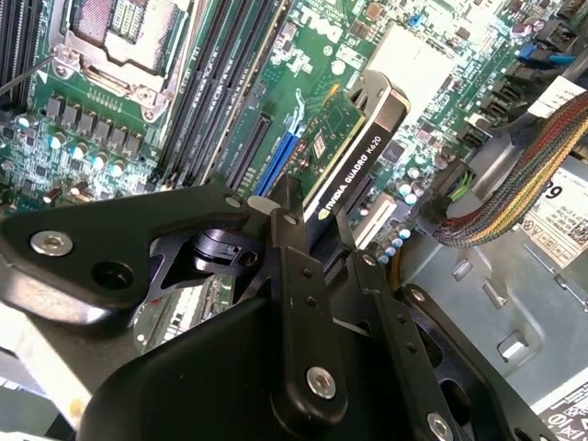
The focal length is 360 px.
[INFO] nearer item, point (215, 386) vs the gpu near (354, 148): Point (215, 386).
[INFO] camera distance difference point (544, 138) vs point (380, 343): 8.4 centimeters.
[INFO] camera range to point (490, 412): 8.4 centimeters.
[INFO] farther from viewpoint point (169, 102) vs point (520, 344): Point (169, 102).
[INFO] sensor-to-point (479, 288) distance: 20.5 centimeters.
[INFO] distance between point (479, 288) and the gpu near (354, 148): 13.3 centimeters.
